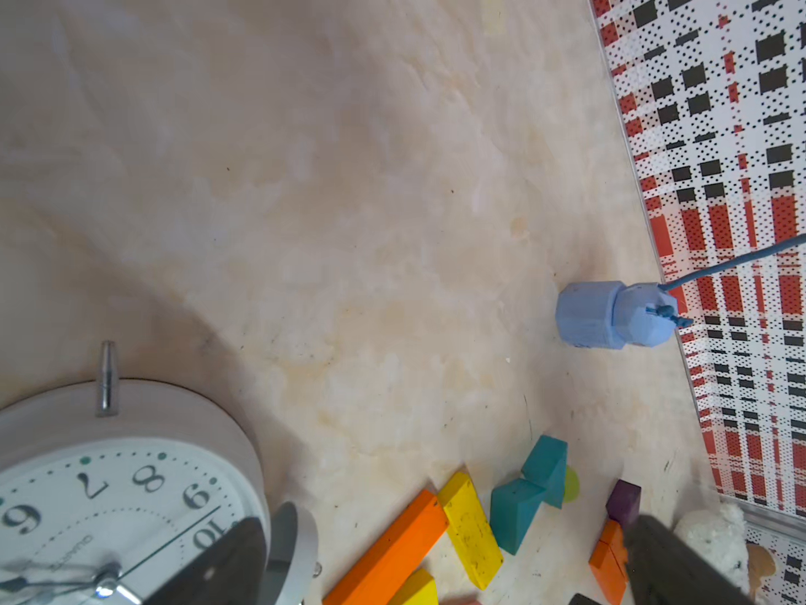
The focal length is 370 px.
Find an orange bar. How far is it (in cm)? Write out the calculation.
Pixel: (386, 566)
Edge pixels: (369, 548), (405, 580)
Span in the image = √((405 − 369)² + (580 − 548)²) = 48 px
Real span ≈ 3.3 cm
Distance from the camera = focal length × real span ÷ span in the image = 370 × 3.3 ÷ 48 = 25.4 cm
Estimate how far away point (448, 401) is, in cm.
28.7
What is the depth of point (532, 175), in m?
0.342
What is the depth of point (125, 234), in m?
0.162
